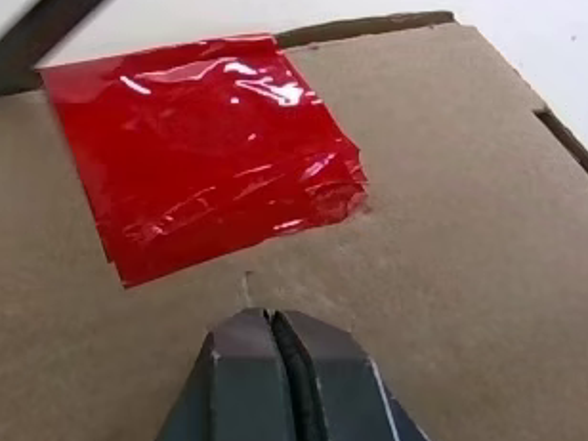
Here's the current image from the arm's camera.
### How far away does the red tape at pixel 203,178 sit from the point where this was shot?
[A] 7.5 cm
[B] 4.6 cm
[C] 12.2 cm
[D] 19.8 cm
C

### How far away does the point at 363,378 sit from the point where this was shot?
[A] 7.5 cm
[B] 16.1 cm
A

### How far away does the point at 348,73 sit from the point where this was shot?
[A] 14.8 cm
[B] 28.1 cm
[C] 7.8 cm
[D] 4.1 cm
A

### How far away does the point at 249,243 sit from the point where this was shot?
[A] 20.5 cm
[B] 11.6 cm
B

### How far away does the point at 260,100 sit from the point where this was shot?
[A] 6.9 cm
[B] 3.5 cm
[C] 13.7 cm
C

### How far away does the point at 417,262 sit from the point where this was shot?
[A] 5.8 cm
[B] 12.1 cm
B

